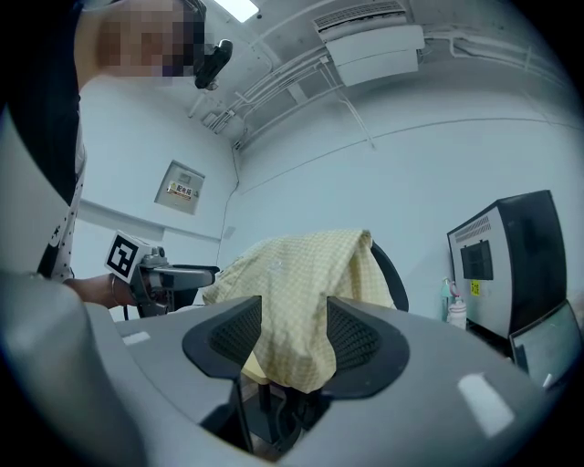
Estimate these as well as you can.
What depth would a depth sensor at the camera report for the point at (239,239)?
(A) 1579 mm
(B) 1022 mm
=> A
What depth would a depth sensor at the camera report for the point at (376,223)?
(A) 818 mm
(B) 528 mm
(C) 1265 mm
=> A
What depth would a depth sensor at the camera report for the point at (354,154)?
(A) 1907 mm
(B) 1012 mm
(C) 3595 mm
(D) 6777 mm
=> B
What depth would a depth sensor at the camera report for the point at (207,202)?
(A) 956 mm
(B) 1540 mm
=> B
What depth would a depth sensor at the camera report for the point at (279,188)?
(A) 1403 mm
(B) 683 mm
(C) 162 mm
(D) 333 mm
=> A
What depth would a depth sensor at the camera report for the point at (328,150)?
(A) 2392 mm
(B) 1165 mm
=> B
How far does the camera sit from the point at (228,287)?
(A) 412 mm
(B) 193 mm
=> B
